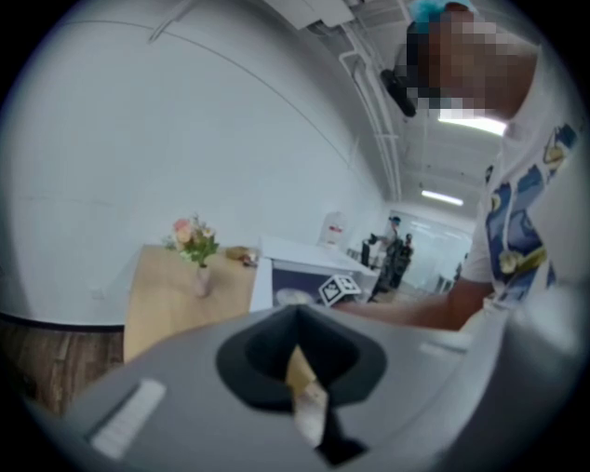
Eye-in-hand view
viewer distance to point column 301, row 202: 152.4cm
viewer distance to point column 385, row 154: 211.7cm
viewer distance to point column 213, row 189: 84.8cm
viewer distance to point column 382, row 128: 161.2cm
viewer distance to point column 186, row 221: 32.5cm
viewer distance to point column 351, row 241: 300.0cm
